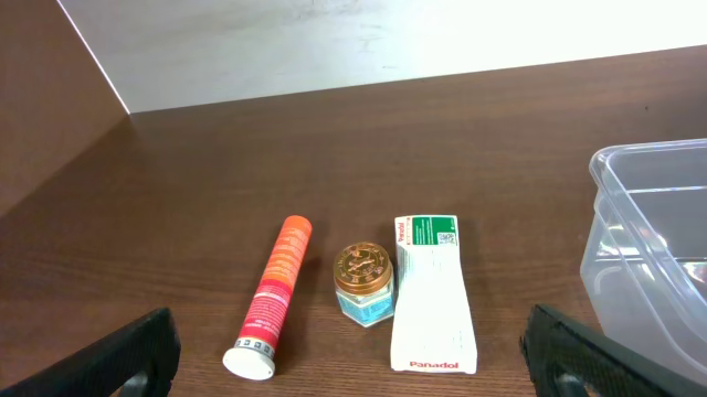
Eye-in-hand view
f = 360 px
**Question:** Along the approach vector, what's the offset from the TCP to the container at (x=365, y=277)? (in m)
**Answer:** 0.119

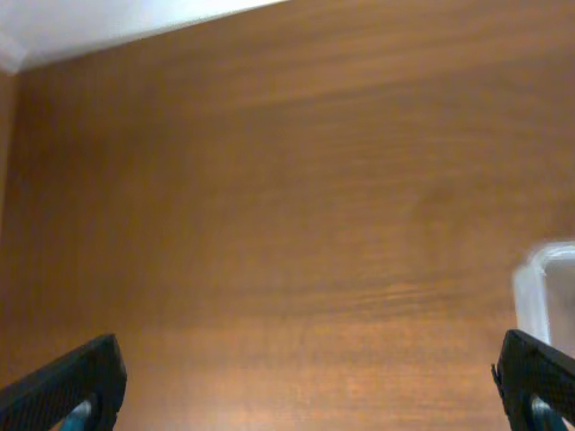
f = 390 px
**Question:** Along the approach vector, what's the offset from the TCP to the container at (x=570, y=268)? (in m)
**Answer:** 0.253

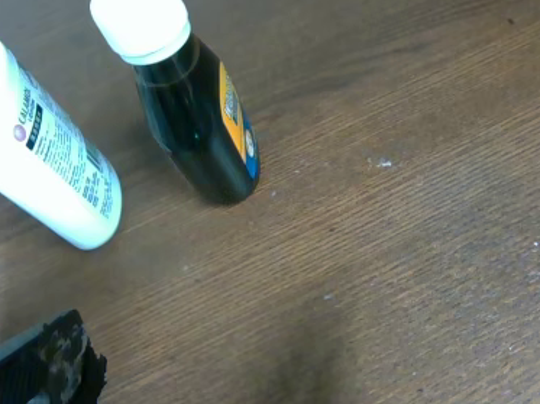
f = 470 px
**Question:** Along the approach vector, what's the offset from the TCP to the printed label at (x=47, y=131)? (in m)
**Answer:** 0.106

